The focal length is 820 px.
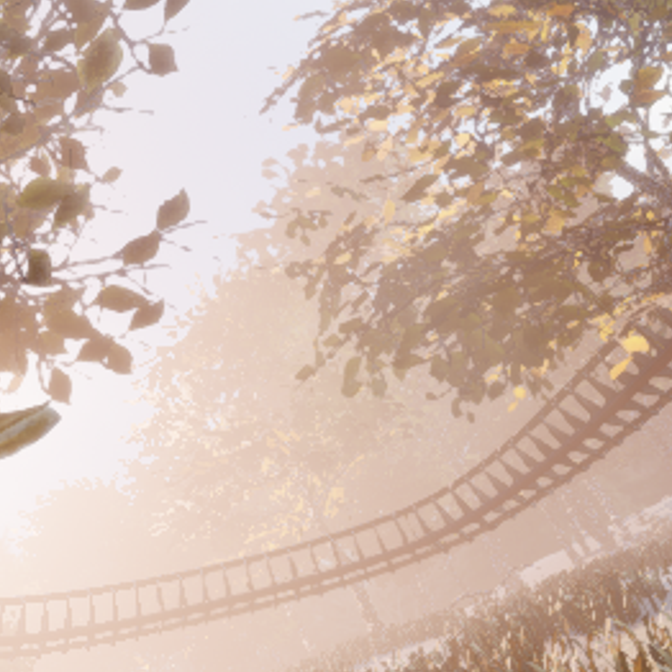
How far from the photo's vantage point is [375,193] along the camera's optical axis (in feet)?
232

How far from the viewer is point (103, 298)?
8.14 m

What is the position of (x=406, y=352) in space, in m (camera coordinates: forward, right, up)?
(17.78, 1.24, -0.42)

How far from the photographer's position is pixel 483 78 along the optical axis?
17.3m

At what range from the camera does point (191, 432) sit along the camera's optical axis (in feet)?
189

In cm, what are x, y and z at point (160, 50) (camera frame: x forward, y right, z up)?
(737, -163, 251)

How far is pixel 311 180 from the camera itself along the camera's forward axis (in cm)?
7108

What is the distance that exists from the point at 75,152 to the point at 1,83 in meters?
2.55

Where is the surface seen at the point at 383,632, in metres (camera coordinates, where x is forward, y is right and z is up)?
(49.32, 2.39, -17.83)

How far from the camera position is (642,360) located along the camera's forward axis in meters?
24.2

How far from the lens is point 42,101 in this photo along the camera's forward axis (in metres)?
7.50

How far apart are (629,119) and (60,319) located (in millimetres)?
11322

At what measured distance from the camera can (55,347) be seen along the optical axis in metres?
7.99

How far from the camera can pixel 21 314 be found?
25.8 feet

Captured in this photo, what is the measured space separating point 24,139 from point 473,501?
5680 cm

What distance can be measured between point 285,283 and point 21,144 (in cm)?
4671

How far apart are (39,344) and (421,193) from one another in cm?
1334
